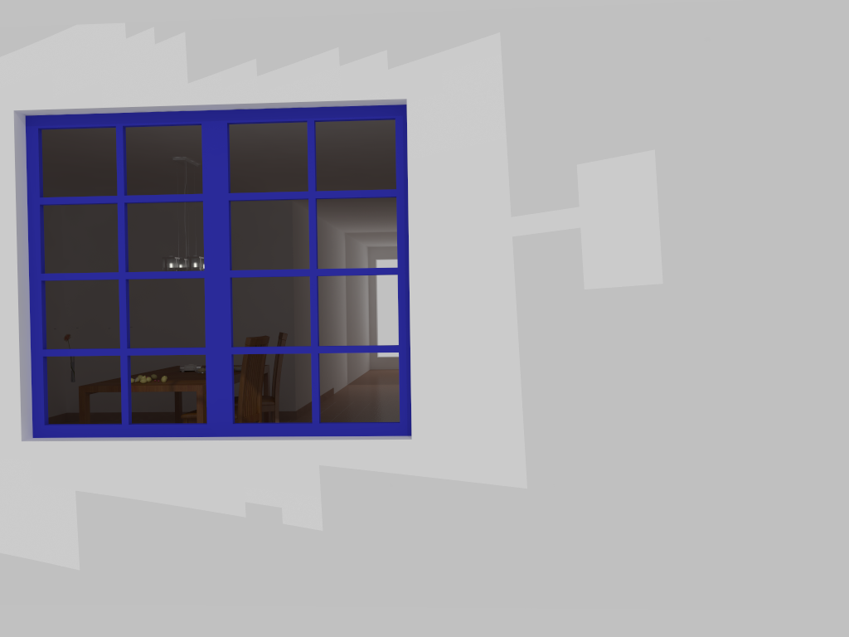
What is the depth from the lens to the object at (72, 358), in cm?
554.7
